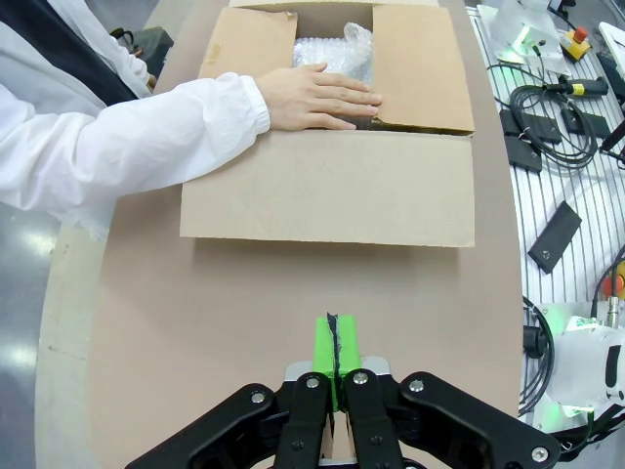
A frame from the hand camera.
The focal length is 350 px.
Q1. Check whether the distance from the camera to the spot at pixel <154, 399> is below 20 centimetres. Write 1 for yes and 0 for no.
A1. 0

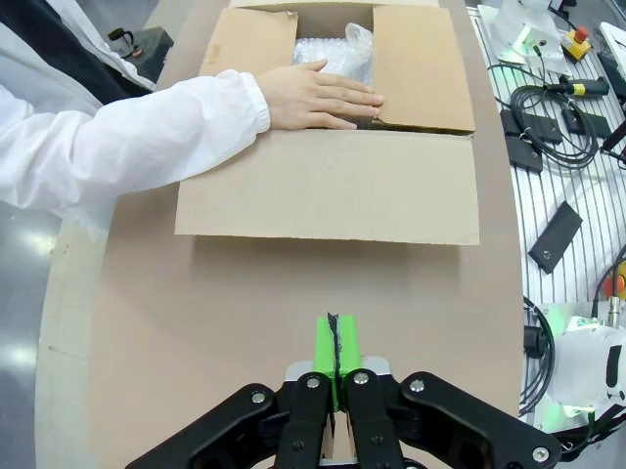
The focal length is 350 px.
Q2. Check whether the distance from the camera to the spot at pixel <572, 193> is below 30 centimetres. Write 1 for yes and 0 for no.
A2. 0

